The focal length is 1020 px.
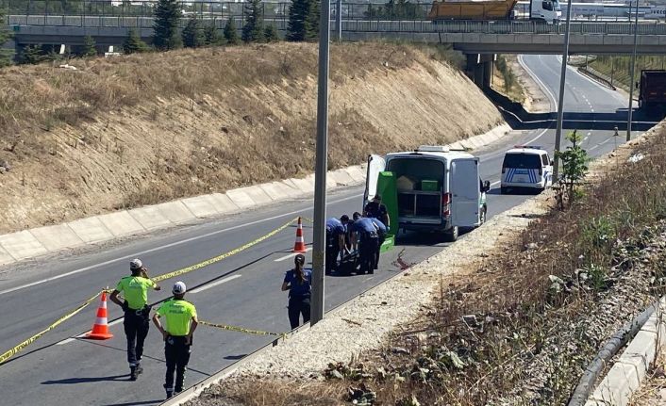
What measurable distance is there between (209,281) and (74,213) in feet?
28.6

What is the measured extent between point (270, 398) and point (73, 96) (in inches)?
1102

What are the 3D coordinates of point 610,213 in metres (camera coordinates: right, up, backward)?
(4.82, -0.18, -17.70)

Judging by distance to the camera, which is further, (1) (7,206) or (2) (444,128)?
(2) (444,128)

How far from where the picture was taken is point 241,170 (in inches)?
1462

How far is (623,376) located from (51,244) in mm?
19137

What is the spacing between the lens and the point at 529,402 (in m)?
8.30

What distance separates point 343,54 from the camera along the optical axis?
61281mm

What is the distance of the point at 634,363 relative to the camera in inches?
335

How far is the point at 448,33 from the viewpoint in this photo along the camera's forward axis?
7794cm

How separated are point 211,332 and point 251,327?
26.8 inches

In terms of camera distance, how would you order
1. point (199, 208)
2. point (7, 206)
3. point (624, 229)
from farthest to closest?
point (199, 208) > point (7, 206) > point (624, 229)

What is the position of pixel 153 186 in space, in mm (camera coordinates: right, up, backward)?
(-5634, 503, -32000)

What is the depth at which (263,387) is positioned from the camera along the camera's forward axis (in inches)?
392

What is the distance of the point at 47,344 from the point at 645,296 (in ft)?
28.4

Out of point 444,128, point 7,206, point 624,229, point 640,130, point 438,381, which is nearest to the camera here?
point 438,381

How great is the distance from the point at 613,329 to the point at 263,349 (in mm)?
4228

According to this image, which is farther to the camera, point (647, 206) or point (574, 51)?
point (574, 51)

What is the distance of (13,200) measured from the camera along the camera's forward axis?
2648 centimetres

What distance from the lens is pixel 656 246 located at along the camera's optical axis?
1342 cm

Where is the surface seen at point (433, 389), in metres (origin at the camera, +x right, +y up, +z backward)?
(0.90, -1.67, -9.14)

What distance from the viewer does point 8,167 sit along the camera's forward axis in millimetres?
28000

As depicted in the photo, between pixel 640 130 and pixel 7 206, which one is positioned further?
pixel 640 130
